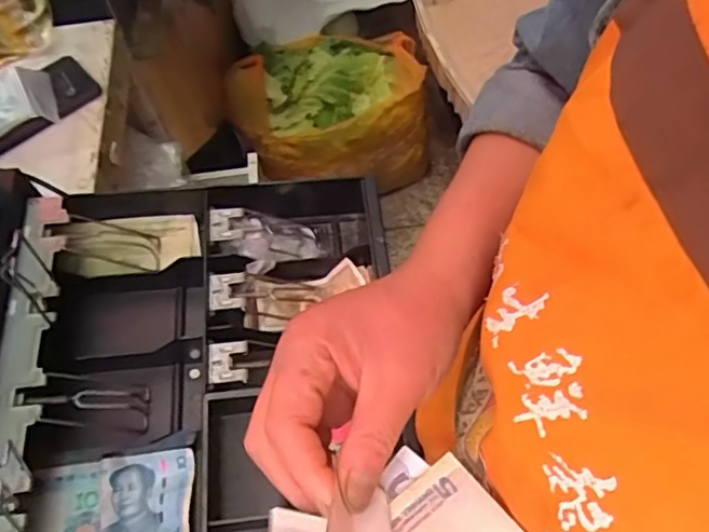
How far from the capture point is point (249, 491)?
1.465 ft

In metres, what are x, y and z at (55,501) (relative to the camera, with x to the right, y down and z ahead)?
(-0.220, 0.174, 0.466)

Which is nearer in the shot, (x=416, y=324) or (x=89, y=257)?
(x=416, y=324)

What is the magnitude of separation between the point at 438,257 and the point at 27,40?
65.7 cm

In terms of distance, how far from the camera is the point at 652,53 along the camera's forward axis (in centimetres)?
21.2

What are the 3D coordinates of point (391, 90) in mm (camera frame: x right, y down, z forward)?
(86, -408, 1438)

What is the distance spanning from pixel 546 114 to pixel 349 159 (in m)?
1.116

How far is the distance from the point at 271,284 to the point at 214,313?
6.5 centimetres

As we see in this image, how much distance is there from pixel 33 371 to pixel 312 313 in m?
0.291

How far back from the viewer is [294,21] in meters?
1.541

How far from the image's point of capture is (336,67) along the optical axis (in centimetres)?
141.3

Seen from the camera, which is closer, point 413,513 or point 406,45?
point 413,513

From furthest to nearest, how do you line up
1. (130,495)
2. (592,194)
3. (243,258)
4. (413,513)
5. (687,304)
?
(243,258), (130,495), (413,513), (592,194), (687,304)

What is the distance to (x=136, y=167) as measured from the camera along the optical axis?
77.8 centimetres

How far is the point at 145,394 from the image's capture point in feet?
1.654

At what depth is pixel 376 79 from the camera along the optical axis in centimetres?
145.9

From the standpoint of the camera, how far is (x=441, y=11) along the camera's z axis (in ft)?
4.968

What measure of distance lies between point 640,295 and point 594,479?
0.214 feet

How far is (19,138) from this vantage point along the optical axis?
639 millimetres

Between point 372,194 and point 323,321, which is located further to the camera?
point 372,194

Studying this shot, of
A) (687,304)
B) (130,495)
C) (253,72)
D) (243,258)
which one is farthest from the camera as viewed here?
(253,72)

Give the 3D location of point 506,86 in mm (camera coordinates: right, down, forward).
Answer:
(91, -107, 368)

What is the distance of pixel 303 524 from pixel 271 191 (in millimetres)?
402
